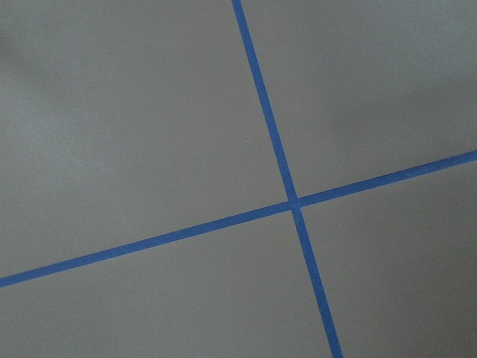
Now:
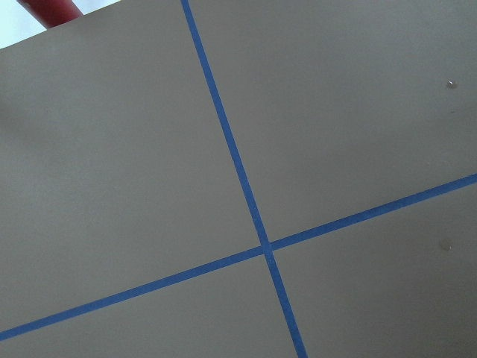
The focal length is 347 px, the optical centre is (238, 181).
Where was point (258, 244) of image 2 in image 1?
[286, 199]
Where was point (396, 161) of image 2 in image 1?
[446, 116]
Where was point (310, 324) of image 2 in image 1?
[337, 287]
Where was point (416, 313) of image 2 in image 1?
[454, 282]
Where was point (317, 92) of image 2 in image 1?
[361, 34]
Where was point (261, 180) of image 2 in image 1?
[293, 129]
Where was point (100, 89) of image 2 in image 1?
[114, 17]
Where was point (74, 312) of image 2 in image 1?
[79, 262]
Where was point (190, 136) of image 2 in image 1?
[214, 76]
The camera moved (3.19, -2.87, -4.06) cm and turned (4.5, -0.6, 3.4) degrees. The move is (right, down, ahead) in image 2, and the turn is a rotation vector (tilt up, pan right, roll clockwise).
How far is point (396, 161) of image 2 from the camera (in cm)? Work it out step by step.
Match in image 1: (446, 116)
Lens distortion: small
Corrected for the turn = (446, 116) rotated by (-4.5, 0.6, -3.4) degrees = (445, 131)
Parallax in x = 445 - 396 = 49 px
Pixels from centre = 445 - 238 = 207 px
Depth = (focal length · move right - pixels from centre · move ahead) / parallax = (347 · 3.19 - 207 · (-4.06)) / 49 = (1106.93 - (-840.42)) / 49 = 1947.35 / 49 = 39.7 cm
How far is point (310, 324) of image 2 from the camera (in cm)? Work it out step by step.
Match in image 1: (337, 287)
Lens distortion: small
Corrected for the turn = (337, 287) rotated by (-4.5, 0.6, -3.4) degrees = (351, 312)
Parallax in x = 351 - 310 = 41 px
Pixels from centre = 351 - 238 = 113 px
Depth = (focal length · move right - pixels from centre · move ahead) / parallax = (347 · 3.19 - 113 · (-4.06)) / 41 = (1106.93 - (-458.78)) / 41 = 1565.71 / 41 = 38.2 cm
